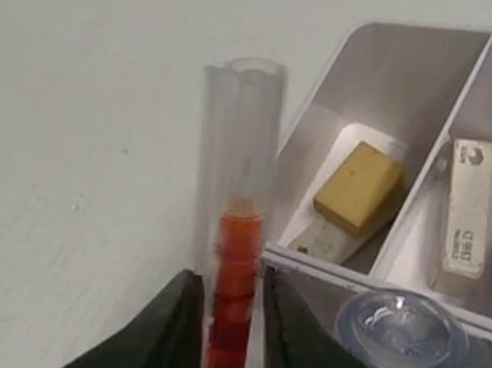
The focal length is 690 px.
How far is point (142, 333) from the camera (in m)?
0.106
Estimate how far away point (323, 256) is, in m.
0.274
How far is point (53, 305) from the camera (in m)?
0.287
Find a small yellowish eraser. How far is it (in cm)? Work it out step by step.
Position in the image: (368, 183)
Endpoints: (333, 224), (388, 156)
Size in the image = sqrt((388 - 333)^2 + (224 - 156)^2) = 87 px
Real size: about 3.5 cm
Depth = focal length * real size / size in the image = 690 * 3.5 / 87 = 27.8 cm
